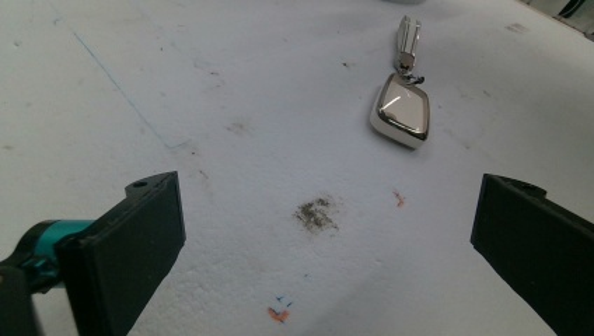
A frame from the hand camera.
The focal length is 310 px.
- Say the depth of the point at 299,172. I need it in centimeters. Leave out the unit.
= 17.9
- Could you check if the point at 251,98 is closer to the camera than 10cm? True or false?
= False
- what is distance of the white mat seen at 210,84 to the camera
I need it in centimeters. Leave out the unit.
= 20.9
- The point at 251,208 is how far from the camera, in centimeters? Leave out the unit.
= 15.7
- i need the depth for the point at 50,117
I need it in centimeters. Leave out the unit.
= 16.3
